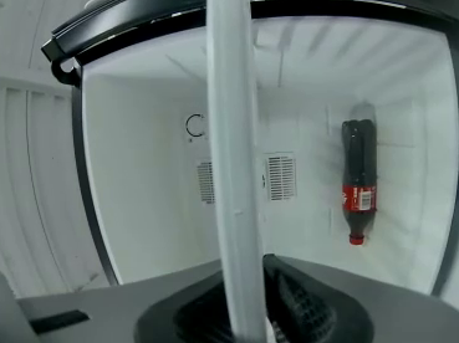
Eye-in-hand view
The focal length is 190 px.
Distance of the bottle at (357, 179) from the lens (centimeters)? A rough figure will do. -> Roughly 30 cm
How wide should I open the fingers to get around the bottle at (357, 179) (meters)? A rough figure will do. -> Roughly 0.06 m
